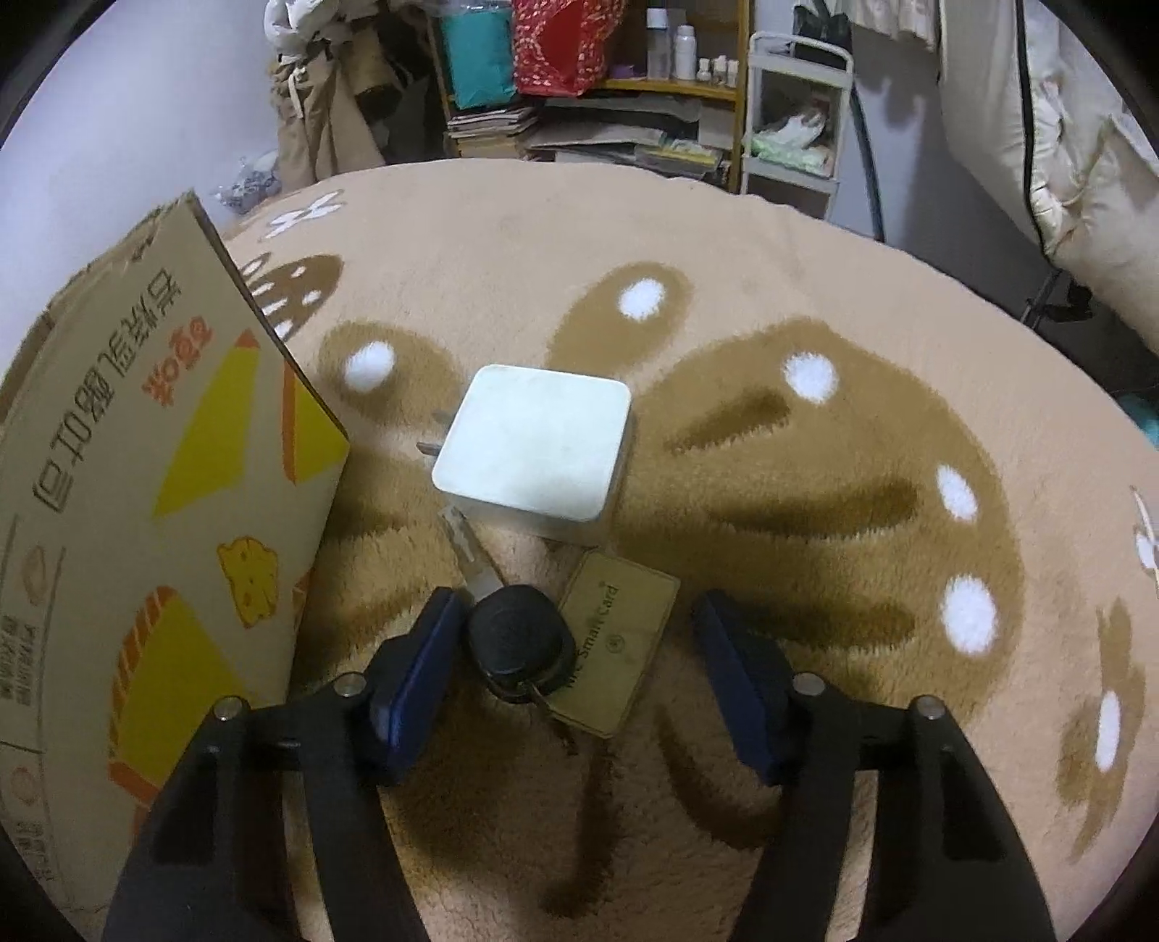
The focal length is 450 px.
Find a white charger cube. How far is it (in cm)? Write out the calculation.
Position in the image: (533, 453)
Edge pixels: (450, 428), (621, 468)
Span in pixels = sqrt((621 - 450)^2 + (468 - 428)^2) = 176 px
True span: about 5.1 cm
Distance from the camera = focal length * true span / span in pixels = 450 * 5.1 / 176 = 13.0 cm
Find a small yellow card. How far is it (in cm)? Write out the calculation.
Position in the image: (617, 603)
Edge pixels: (570, 630), (650, 662)
Span in pixels = sqrt((650 - 570)^2 + (662 - 630)^2) = 86 px
True span: about 2.3 cm
Distance from the camera = focal length * true span / span in pixels = 450 * 2.3 / 86 = 12.0 cm
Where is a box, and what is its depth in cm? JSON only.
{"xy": [211, 524], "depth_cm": 8.1}
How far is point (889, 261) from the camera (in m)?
0.21
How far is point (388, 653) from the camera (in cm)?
8.1
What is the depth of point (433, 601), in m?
0.10
